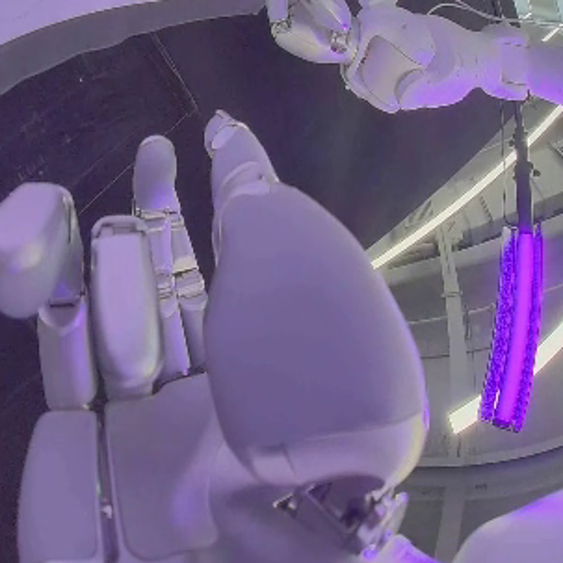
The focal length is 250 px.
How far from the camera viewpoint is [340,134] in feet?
3.276

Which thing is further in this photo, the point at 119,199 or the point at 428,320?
the point at 428,320

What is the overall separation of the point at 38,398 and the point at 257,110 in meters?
1.116

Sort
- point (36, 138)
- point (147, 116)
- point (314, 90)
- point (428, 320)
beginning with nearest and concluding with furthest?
point (36, 138)
point (147, 116)
point (314, 90)
point (428, 320)

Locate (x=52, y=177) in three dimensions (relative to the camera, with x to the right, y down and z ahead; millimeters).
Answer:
(-625, -206, 470)

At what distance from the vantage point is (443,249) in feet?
7.780

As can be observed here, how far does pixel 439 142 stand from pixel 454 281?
1.556m

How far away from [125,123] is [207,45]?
42.1cm

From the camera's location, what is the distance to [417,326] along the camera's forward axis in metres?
2.700

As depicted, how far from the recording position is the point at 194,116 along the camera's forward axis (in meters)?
0.820

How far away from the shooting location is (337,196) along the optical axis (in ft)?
3.748

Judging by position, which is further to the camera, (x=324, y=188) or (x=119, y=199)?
(x=324, y=188)

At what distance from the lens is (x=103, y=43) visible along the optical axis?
0.215 meters

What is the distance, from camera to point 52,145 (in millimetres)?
458

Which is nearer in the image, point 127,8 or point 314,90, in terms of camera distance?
point 127,8

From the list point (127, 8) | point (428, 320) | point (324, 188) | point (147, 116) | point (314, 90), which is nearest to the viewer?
point (127, 8)

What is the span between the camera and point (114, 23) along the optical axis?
201 mm

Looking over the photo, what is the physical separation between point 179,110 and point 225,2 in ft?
1.541

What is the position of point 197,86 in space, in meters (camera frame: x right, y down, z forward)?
(-0.318, -0.616, 0.819)

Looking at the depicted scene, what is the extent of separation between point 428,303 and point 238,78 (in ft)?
9.101

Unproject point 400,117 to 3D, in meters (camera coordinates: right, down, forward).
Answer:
(0.564, -0.558, 0.977)

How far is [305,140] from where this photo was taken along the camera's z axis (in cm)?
99.8

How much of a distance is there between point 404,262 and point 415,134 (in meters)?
2.060
